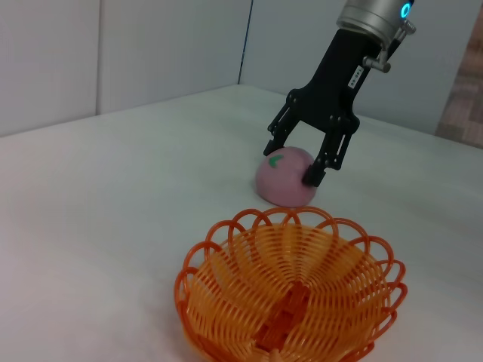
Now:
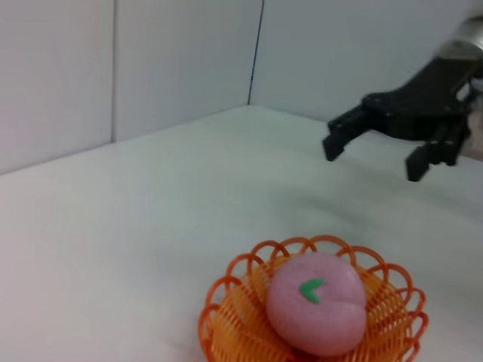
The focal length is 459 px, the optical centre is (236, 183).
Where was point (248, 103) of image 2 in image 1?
[238, 83]
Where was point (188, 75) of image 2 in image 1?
[177, 48]
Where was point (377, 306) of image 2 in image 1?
[357, 277]
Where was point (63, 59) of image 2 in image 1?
[47, 22]
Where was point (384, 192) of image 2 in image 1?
[370, 172]
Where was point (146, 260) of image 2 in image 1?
[126, 227]
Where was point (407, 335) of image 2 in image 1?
[385, 305]
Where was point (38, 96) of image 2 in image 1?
[21, 59]
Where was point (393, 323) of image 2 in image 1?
[372, 293]
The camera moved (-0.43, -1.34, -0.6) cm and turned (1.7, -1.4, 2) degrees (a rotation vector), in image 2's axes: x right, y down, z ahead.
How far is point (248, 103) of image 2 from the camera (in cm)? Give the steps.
Same point in image 1: (238, 83)
Lens distortion: small
Corrected for the turn = (238, 83) rotated by (-1.7, 1.4, -2) degrees = (246, 97)
Disparity in y = 97 - 103 = -6 px, too small to triangulate
Depth by eye ≈ 90.2 cm
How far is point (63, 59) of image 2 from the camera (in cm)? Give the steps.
Same point in image 1: (47, 22)
Lens distortion: small
Corrected for the turn = (47, 22) rotated by (-1.7, 1.4, -2) degrees = (57, 45)
Disparity in y = 45 - 59 = -14 px
Pixels from centre = 45 - 183 = -138 px
Depth = (focal length × move down - pixels from centre × move ahead) / disparity = (459 × (-1.34) - (-138) × (-0.6)) / (-14) = (-615.06 - 82.8) / (-14) = -697.86 / (-14) = 49.8 cm
